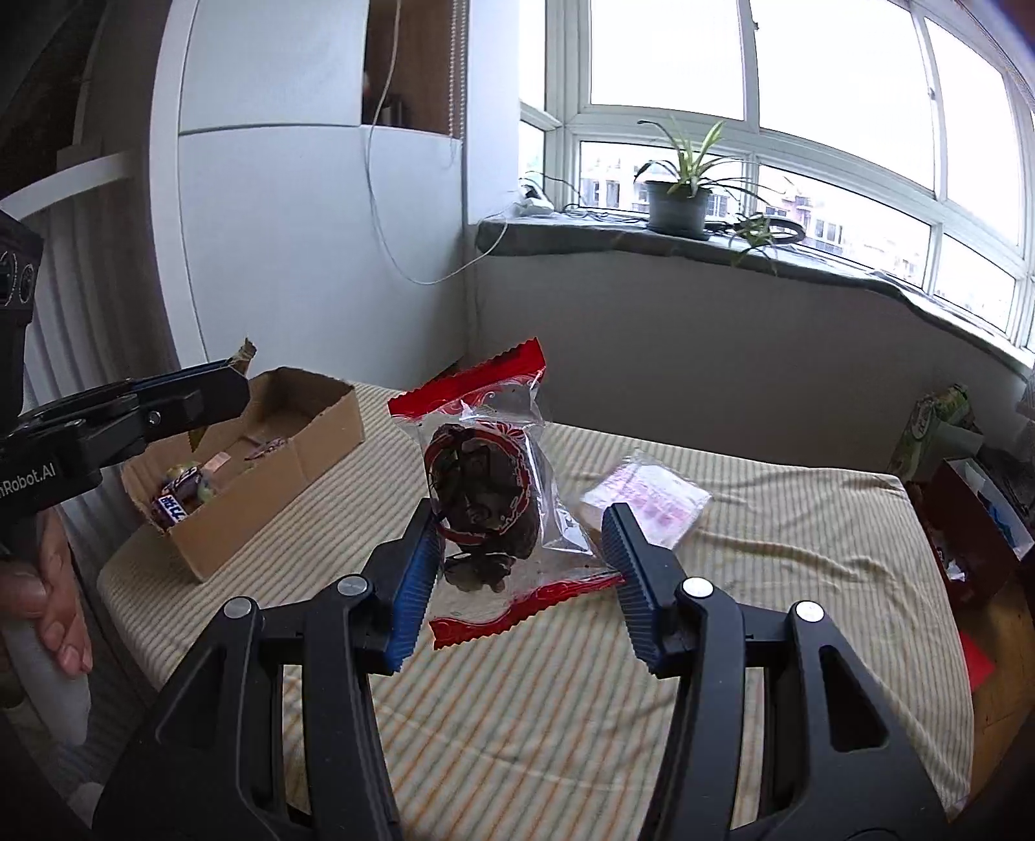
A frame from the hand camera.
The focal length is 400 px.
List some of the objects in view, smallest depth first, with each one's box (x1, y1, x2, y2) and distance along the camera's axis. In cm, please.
- pink white plastic packet: [579, 450, 712, 549], 29.3 cm
- brown cardboard box: [122, 368, 364, 580], 34.6 cm
- white cabinet: [179, 126, 465, 388], 43.3 cm
- potted green plant: [635, 119, 759, 240], 69.7 cm

